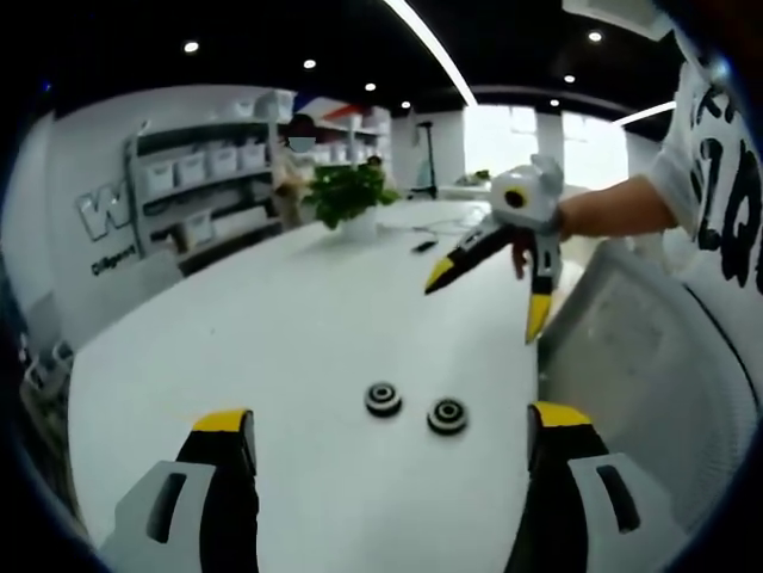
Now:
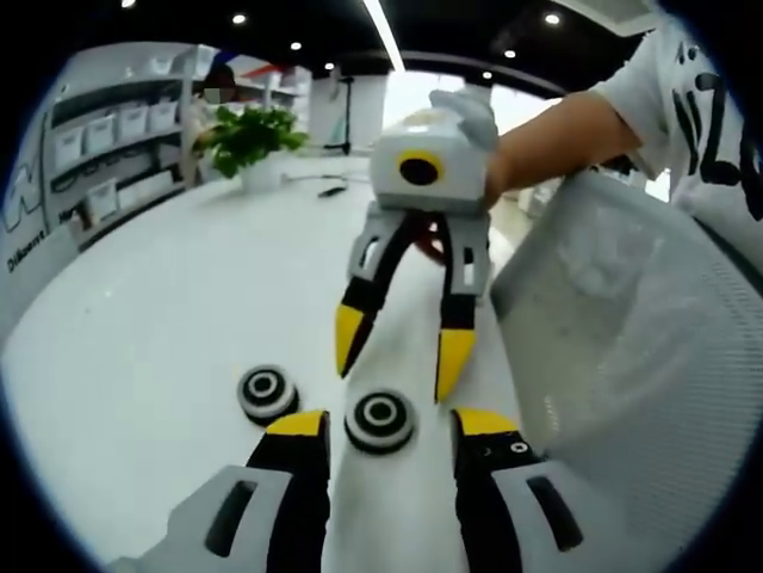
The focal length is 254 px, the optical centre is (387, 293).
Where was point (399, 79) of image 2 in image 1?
[474, 114]
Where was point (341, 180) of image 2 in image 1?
[432, 234]
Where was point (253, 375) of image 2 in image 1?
[375, 387]
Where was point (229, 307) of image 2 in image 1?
[352, 343]
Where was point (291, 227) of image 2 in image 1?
[393, 281]
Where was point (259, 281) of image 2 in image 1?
[372, 326]
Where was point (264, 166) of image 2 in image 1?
[362, 219]
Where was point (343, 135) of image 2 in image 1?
[429, 179]
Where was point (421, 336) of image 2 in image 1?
[482, 370]
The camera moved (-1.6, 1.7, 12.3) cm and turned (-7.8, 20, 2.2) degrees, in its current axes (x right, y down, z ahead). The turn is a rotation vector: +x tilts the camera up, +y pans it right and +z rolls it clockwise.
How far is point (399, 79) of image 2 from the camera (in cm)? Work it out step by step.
In image 1: (474, 114)
Lens distortion: too large to triangulate
Depth by eye ~ 356.8 cm
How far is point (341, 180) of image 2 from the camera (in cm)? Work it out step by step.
In image 1: (432, 234)
Lens distortion: too large to triangulate
Depth by eye ~ 80.2 cm
